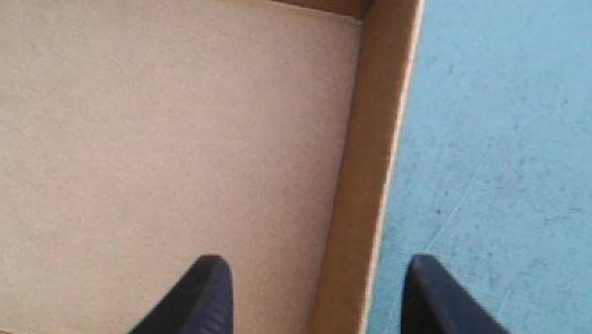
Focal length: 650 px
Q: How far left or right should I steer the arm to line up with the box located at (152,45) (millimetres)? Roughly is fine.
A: left by 73
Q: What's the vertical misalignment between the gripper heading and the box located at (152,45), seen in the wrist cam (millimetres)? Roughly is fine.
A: up by 4
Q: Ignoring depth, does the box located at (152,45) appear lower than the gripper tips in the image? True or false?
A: False
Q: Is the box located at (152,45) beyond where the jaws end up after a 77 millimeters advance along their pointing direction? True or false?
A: True
